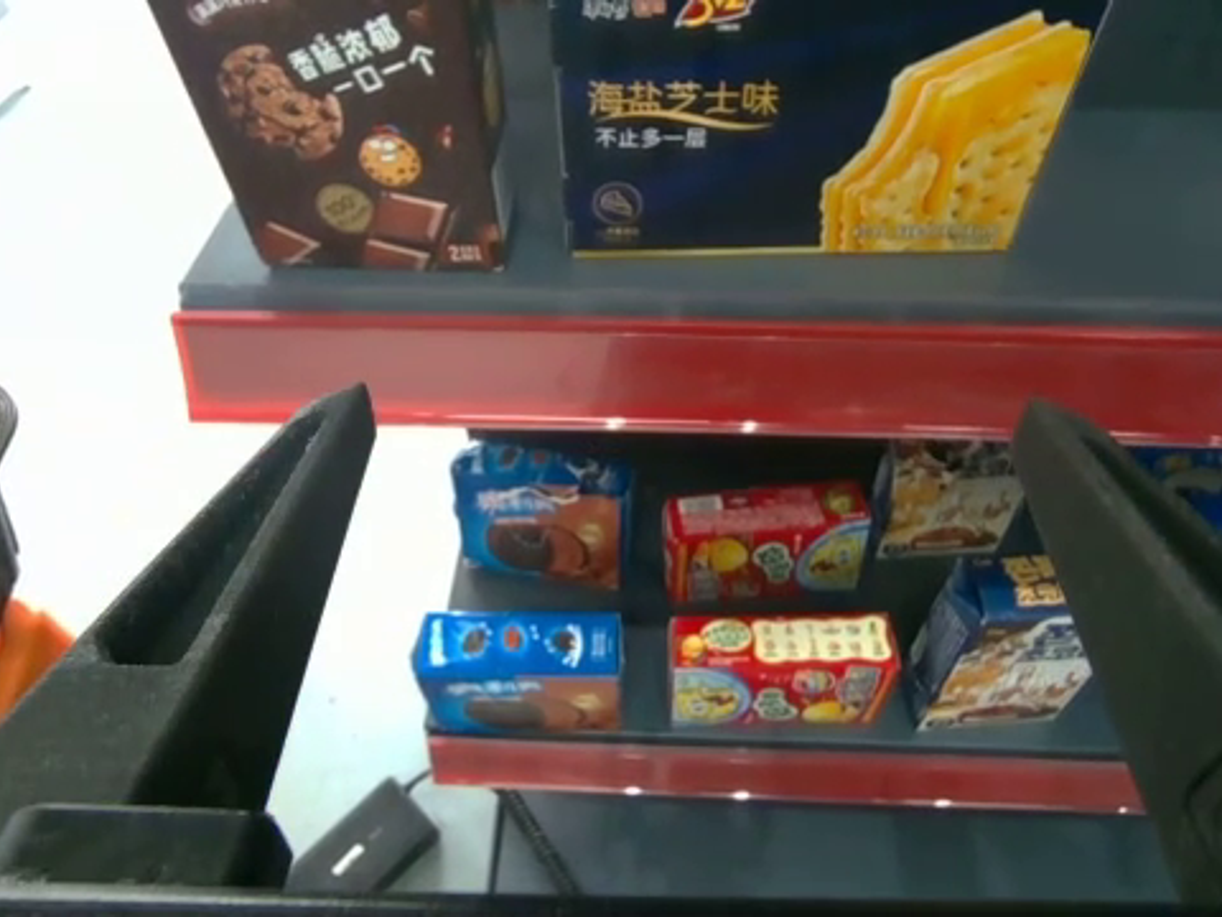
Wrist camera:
Measured end to end, the cracker box at 798,666 is approximately 14 cm.
The segment joining the brown cookie box at 347,87 and the cracker box at 798,666 has a length of 42 cm.
The depth of the cracker box at 798,666 is 53 cm.
